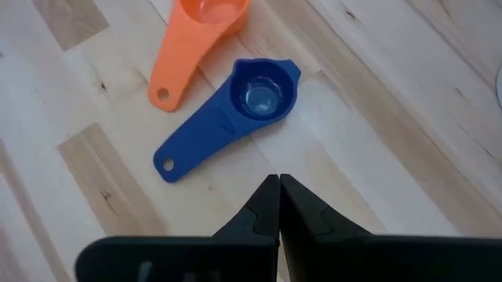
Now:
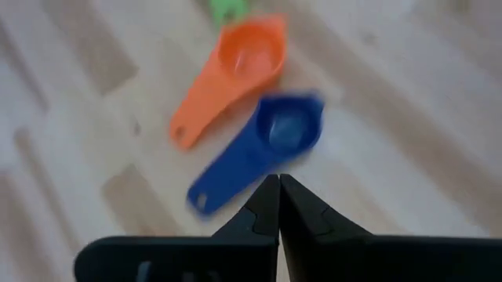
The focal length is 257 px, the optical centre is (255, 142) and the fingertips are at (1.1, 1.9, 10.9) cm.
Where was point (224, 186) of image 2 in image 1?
[193, 151]
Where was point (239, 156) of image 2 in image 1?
[210, 122]
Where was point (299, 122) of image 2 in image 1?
[275, 89]
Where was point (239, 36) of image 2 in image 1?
out of view
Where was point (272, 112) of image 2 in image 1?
[248, 76]
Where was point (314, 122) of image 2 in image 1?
[290, 90]
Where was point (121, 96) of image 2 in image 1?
[86, 51]
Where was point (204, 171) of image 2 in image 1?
[172, 135]
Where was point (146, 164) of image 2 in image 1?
[110, 125]
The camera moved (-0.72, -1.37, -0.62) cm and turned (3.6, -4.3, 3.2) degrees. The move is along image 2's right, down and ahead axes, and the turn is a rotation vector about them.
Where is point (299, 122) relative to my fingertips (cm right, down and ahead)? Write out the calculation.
Same point in image 1: (275, 89)
Lens distortion: small
With the camera's turn undone = (275, 89) rotated by (-3.6, 4.3, -3.2) degrees = (292, 104)
Disparity in y = 104 − 122 = -18 px
Pixels from centre = 104 − 142 = -38 px
Depth = (focal length × move down − pixels from centre × move ahead) ÷ disparity = (257 × (-1.37) − (-38) × (-0.62)) ÷ (-18) = (-352.09 − 23.56) ÷ (-18) = -375.65 ÷ (-18) = 20.9 cm
Right of the camera = (x − centre x) × depth ÷ focal length = (299 − 255) × 20.9 ÷ 257 = 3.6 cm
Down from the camera = (y − centre y) × depth ÷ focal length = (122 − 142) × 20.9 ÷ 257 = -1.6 cm
From the fingertips = (right, down, depth) − fingertips = (3.6, -1.6, 20.9) − (1.1, 1.9, 10.9) = (2.5, -3.5, 10.0) cm
Between the fingers? no
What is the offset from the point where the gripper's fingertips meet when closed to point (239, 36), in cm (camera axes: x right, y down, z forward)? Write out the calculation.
Same point in image 1: out of view, so can't triangulate
Depth ≈ 22.0 cm
Right of the camera = (x − centre x) × depth ÷ focal length = (239 − 255) × 22.0 ÷ 257 = -1.4 cm
Down from the camera = (y − centre y) × depth ÷ focal length = (36 − 142) × 22.0 ÷ 257 = -9.1 cm
From the fingertips = (right, down, depth) − fingertips = (-1.4, -9.1, 22.0) − (1.1, 1.9, 10.9) = (-2.5, -11.0, 11.1) cm
Between the fingers? no
